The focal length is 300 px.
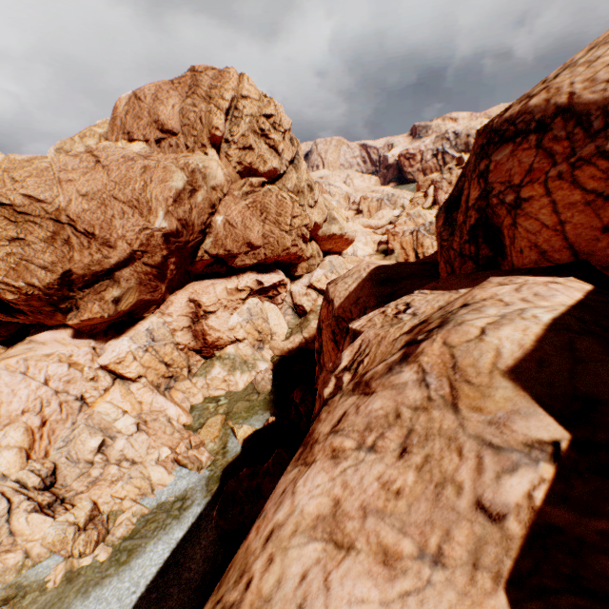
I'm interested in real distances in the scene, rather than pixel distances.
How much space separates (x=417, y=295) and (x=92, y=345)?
101 ft

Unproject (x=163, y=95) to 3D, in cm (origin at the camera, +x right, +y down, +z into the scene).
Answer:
(-1639, -2422, 3531)

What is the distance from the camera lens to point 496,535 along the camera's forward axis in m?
3.58

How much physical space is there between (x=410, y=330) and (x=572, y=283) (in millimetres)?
3796

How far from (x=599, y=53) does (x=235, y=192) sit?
108 ft

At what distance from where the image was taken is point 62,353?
26.7 meters

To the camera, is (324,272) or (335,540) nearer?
(335,540)

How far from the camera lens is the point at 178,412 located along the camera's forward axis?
30297mm

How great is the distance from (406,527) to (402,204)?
81856 mm

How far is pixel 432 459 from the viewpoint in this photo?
469 cm

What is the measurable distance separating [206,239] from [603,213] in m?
33.7

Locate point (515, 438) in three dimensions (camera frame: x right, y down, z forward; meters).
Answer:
(2.94, 1.86, 4.25)

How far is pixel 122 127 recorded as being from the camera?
35.8 metres

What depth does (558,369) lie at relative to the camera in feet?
15.1

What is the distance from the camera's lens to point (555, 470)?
3.71m

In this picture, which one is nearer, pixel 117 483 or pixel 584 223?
pixel 584 223

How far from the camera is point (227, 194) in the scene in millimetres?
36688

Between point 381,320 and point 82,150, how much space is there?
31916mm

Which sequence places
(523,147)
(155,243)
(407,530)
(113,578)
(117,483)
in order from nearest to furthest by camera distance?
1. (407,530)
2. (523,147)
3. (113,578)
4. (117,483)
5. (155,243)

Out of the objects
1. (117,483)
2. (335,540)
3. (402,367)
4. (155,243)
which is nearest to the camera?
(335,540)

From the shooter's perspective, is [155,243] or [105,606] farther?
[155,243]

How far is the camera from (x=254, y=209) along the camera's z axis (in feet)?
118

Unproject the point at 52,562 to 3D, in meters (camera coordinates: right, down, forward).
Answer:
(-15.16, 15.56, 18.34)
